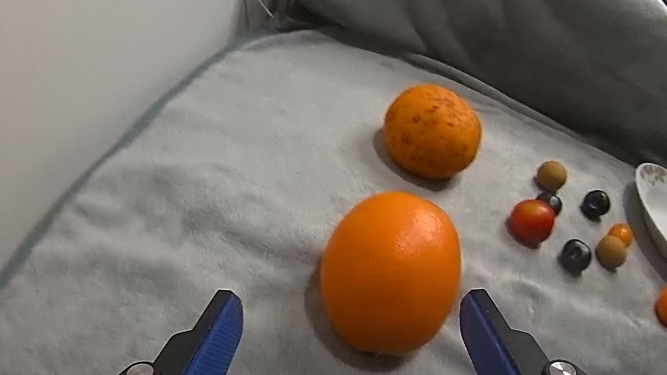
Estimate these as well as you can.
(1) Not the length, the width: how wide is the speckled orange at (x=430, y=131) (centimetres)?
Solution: 7.1 cm
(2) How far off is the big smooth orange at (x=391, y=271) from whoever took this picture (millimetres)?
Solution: 147 mm
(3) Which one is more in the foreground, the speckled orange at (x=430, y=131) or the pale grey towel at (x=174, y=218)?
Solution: the pale grey towel
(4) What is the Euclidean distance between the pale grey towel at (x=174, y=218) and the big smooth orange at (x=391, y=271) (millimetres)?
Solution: 127 mm
